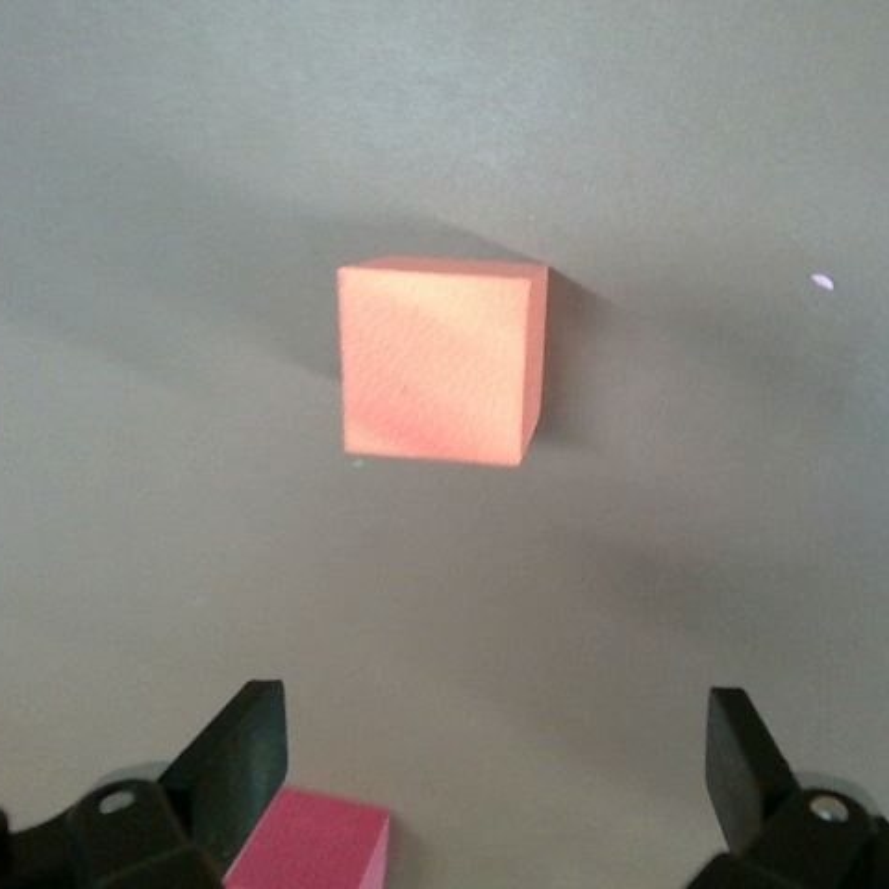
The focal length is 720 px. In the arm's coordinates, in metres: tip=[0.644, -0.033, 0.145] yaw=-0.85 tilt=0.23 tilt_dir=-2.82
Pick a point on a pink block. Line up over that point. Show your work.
Pink block: pixel (312, 841)
Where the gripper would land: (549, 497)
Error right in the picture ~ -0.116 m
Error up in the picture ~ -0.175 m
Picture right, in the arm's axes = (cos(yaw), sin(yaw)) = (cos(-0.85), sin(-0.85)) = (0.660, -0.751)
Picture up, in the arm's axes = (-sin(yaw), cos(yaw)) = (0.751, 0.660)
Move = error right * picture right + error up * picture up = -0.116 * (0.660, -0.751) + (-0.175) * (0.751, 0.660) = (-0.208, -0.028) m
New position = tip + move = (0.644, -0.033) + (-0.208, -0.028) = (0.436, -0.061) m
Length of the move = sqrt((-0.208)**2 + (-0.028)**2) = 0.210 m
Lined up before the move (within 0.02 m)? 0.210 >= 0.02, so no
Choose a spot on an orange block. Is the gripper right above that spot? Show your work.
Orange block: pixel (439, 334)
Where the gripper would land: (549, 497)
Error right in the picture ~ -0.028 m
Error up in the picture ~ 0.078 m
Picture right, in the arm's axes = (cos(yaw), sin(yaw)) = (cos(-0.85), sin(-0.85)) = (0.660, -0.751)
Picture up, in the arm's axes = (-sin(yaw), cos(yaw)) = (0.751, 0.660)
Move = error right * picture right + error up * picture up = -0.028 * (0.660, -0.751) + 0.078 * (0.751, 0.660) = (0.040, 0.073) m
New position = tip + move = (0.644, -0.033) + (0.040, 0.073) = (0.684, 0.040) m
Length of the move = sqrt(0.040**2 + 0.073**2) = 0.083 m
Lined up (within 0.02 m)? 0.083 >= 0.02, so no
